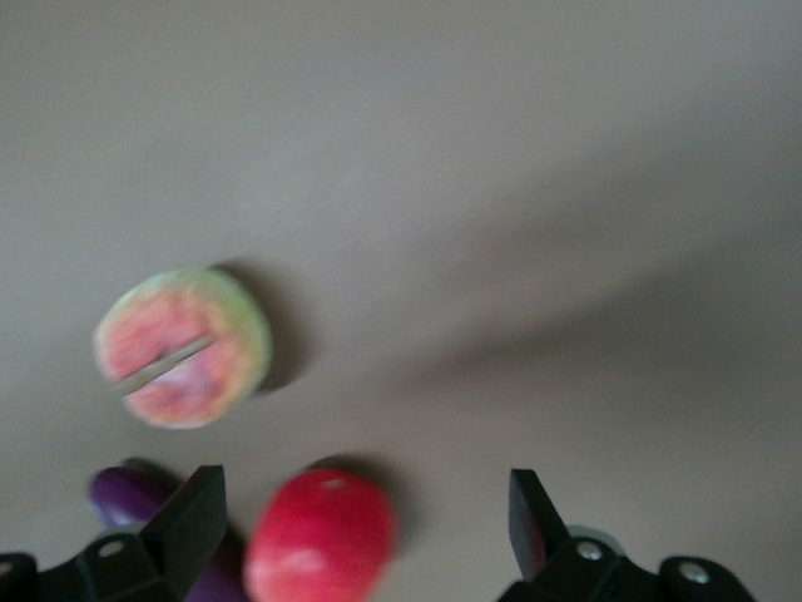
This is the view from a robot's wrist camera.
1. Approach-axis distance from fingertips to the fruit @ (182, 345), please.
Roughly 5.9 centimeters.
2. Tell me the sideways distance I'd have to cover to line up with the fruit @ (182, 345).
8.9 centimeters to the left, roughly.
